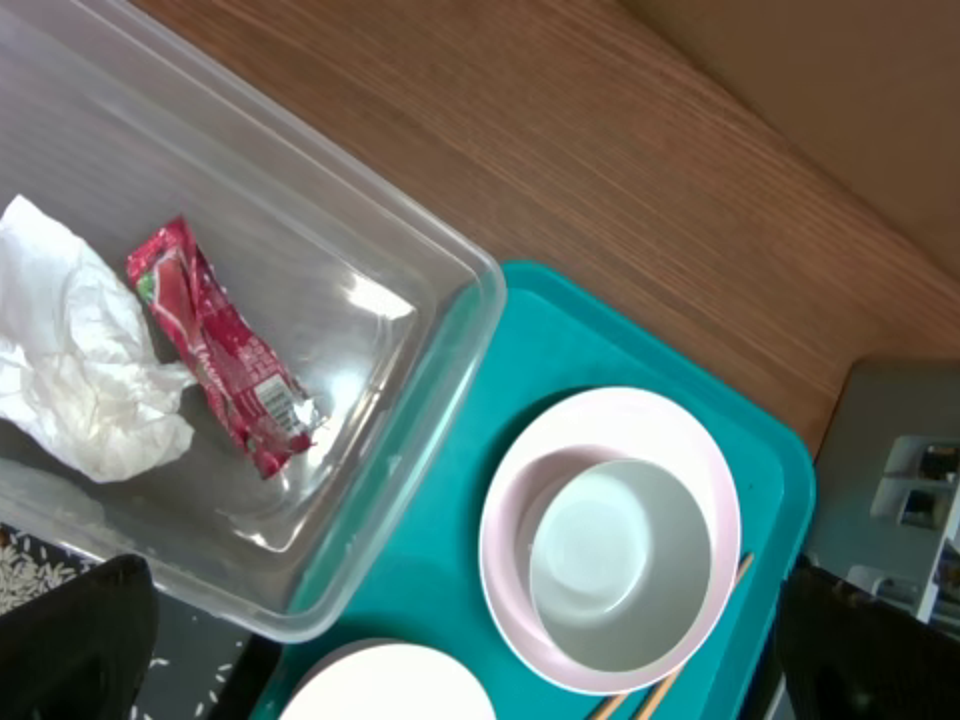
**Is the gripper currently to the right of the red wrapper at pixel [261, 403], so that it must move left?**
Yes.

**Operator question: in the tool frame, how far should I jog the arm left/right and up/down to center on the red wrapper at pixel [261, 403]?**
10.9 centimeters to the left, 9.6 centimeters down.

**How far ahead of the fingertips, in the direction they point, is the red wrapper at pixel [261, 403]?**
22.3 centimeters.

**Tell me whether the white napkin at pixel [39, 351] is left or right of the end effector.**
Left.

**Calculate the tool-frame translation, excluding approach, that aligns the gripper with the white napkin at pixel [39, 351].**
19.0 centimeters to the left, 4.9 centimeters down.

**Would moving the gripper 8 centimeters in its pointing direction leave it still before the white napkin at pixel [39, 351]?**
Yes.

